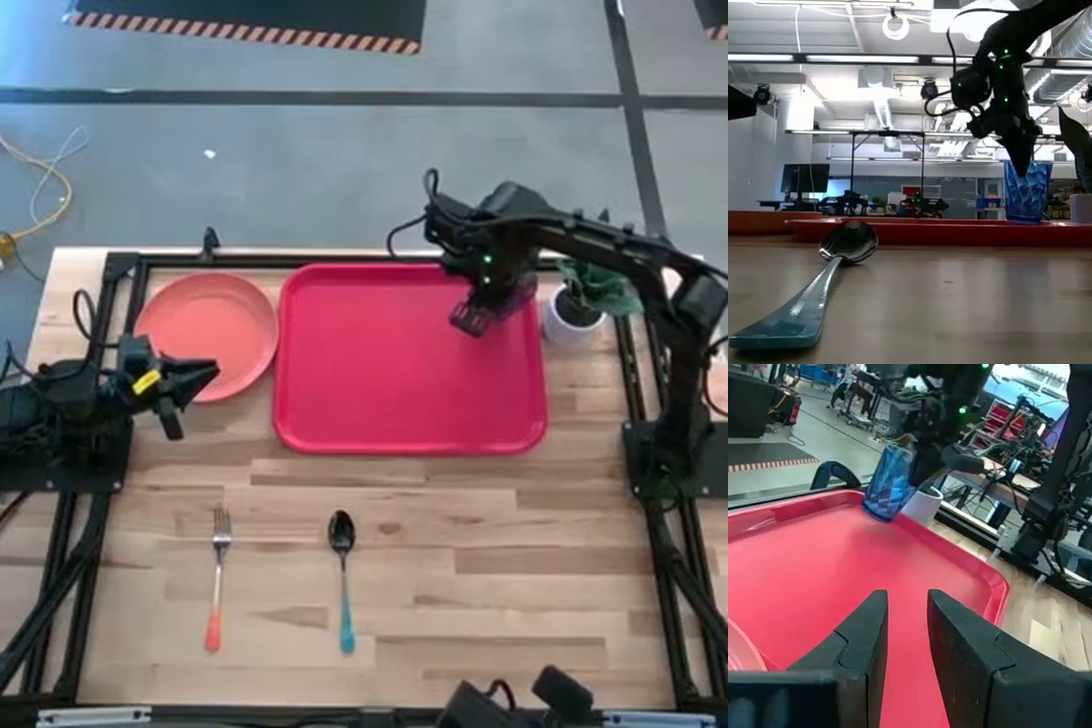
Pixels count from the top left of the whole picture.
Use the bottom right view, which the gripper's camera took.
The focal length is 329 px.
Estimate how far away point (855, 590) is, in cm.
41.2
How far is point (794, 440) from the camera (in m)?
4.082
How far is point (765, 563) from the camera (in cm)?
38.7
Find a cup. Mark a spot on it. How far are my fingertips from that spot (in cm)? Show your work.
Where the fingertips would meet: at (911, 606), depth ≈ 11.0 cm
Cup: at (889, 481), depth ≈ 54.1 cm
Ahead = object depth - fingertip depth = 54.1 - 11.0 = 43.1 cm
Right of the fingertips ≈ 0.4 cm
Down from the fingertips ≈ -13.1 cm
Straight-line distance = √(ahead² + right² + down²) = √(43.1² + 0.4² + (-13.1)²) = 45.0 cm
